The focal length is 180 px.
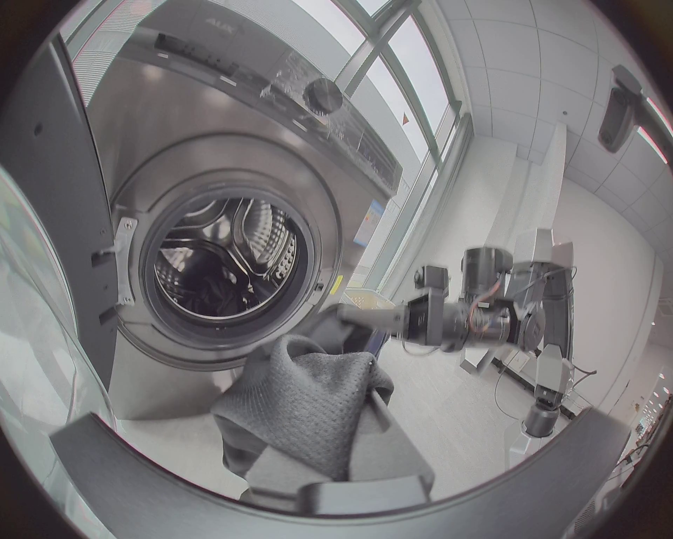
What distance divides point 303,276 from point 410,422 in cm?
85.9

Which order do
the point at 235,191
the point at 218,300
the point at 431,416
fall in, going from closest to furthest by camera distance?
1. the point at 235,191
2. the point at 218,300
3. the point at 431,416

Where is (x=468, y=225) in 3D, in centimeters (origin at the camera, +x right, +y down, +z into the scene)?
(165.3, -53.7, 192.8)

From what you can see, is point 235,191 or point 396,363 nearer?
point 235,191

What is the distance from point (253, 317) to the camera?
417mm

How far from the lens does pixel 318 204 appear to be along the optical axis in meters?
0.332

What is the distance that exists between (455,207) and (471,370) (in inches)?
74.84

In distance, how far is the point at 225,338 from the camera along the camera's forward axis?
0.330 metres

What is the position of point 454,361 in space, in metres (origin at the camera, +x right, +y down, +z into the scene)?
(1.165, 0.921, 1.477)

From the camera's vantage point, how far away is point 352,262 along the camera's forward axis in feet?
1.558

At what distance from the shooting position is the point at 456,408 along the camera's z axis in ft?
2.721

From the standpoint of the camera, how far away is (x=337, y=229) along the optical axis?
1.279ft

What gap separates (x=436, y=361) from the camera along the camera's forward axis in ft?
4.416

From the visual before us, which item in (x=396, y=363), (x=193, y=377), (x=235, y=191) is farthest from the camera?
(x=396, y=363)

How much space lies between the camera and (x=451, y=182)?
200.0cm

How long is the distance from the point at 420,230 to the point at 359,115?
6.811 feet

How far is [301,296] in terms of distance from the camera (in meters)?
0.414

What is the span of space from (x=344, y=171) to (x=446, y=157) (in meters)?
2.452

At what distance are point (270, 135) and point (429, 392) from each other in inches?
53.66

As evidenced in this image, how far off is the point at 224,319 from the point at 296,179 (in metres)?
0.349

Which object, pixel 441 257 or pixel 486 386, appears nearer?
pixel 486 386

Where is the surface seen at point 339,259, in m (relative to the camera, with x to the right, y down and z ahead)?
(0.009, -0.023, 0.440)

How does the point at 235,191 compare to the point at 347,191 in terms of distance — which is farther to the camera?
the point at 347,191
